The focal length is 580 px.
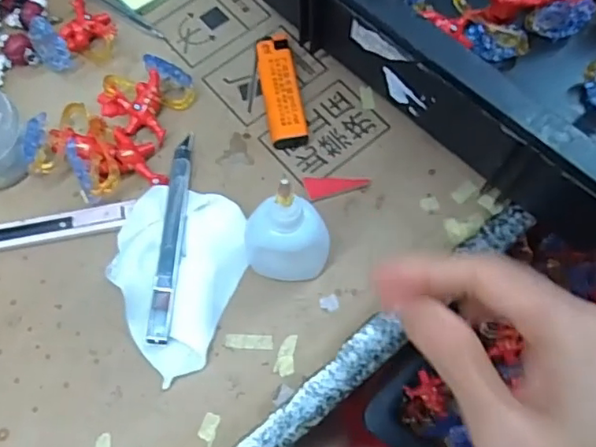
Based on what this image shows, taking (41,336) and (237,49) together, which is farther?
(237,49)

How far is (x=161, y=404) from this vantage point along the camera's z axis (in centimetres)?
31.0

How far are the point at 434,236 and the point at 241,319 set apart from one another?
0.408ft

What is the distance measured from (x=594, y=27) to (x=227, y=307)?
1.015 feet

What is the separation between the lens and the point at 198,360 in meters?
0.314

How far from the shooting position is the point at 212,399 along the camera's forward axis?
1.021 ft

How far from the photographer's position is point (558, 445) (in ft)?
0.628

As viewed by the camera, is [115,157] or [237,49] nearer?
[115,157]

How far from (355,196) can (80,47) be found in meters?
0.216

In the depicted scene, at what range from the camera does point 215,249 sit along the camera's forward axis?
33.5 centimetres

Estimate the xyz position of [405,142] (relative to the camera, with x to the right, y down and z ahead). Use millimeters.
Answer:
(68, -52, 375)

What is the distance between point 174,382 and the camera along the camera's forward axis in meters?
0.311

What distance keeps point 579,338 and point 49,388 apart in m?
0.261

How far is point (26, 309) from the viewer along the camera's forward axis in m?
0.330

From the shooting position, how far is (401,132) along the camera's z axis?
1.241 feet

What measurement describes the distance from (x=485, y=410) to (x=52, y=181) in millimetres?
286

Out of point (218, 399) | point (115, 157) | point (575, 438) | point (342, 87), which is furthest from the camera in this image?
point (342, 87)

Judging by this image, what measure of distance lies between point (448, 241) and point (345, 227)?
61 mm

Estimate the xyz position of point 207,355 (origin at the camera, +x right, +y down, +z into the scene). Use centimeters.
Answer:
(-4.9, 7.2, 31.5)

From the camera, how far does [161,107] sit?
1.243 feet

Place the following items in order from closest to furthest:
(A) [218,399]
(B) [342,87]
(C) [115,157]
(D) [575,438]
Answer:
(D) [575,438] < (A) [218,399] < (C) [115,157] < (B) [342,87]

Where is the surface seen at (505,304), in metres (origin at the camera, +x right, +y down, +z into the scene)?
(0.075, 0.029, 0.215)

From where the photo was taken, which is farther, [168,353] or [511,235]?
[511,235]
